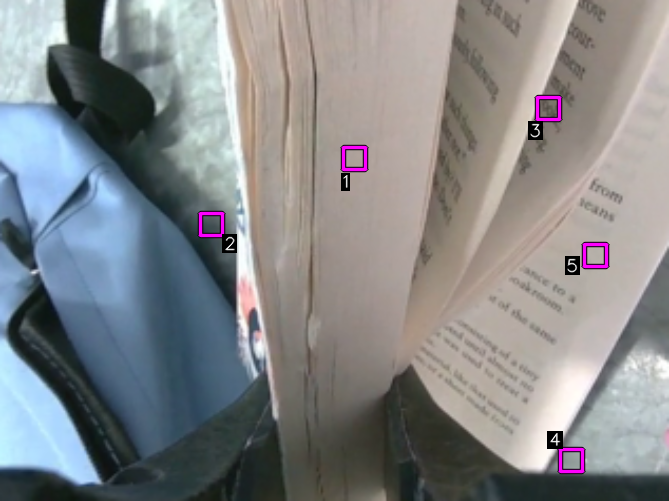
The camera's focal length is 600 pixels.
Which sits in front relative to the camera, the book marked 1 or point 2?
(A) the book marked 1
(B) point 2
A
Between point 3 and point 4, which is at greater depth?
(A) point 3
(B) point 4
B
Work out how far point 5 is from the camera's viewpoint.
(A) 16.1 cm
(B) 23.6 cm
A
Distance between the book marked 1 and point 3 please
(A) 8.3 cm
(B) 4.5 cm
A
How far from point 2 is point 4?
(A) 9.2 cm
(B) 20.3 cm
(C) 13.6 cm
B
